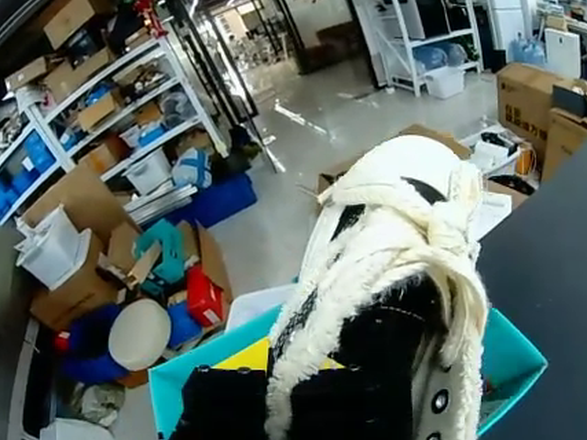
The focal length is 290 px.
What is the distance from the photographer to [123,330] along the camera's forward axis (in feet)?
3.40

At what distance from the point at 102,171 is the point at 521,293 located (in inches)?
102.48

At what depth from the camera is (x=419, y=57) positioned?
2568 mm

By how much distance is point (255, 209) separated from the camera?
2101 millimetres

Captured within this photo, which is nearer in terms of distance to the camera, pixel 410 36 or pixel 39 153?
pixel 39 153

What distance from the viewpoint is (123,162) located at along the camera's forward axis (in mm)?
1982

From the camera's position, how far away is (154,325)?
3.344 ft

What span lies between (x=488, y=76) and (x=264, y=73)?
10.424ft

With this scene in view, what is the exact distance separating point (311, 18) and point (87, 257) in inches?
144.14

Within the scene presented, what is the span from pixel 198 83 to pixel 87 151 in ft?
3.61

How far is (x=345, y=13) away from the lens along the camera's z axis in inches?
115.13

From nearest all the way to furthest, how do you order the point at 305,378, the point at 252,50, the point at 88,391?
the point at 305,378 < the point at 88,391 < the point at 252,50

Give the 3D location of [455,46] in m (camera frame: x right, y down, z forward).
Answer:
(1.846, -1.985, 2.476)

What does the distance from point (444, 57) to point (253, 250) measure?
288.8 cm

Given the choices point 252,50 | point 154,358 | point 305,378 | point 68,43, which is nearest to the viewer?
point 305,378

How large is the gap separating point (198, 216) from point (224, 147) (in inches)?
24.67

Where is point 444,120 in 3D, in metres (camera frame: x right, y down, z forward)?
(1.321, -0.880, 2.188)

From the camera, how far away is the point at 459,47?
8.126 feet

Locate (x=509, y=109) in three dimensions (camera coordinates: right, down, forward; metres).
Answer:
(1.402, -0.734, 1.398)

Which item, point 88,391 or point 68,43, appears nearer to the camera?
point 88,391

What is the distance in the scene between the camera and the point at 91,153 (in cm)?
189.5

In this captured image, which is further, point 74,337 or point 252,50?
point 252,50

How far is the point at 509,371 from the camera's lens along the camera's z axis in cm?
20.2
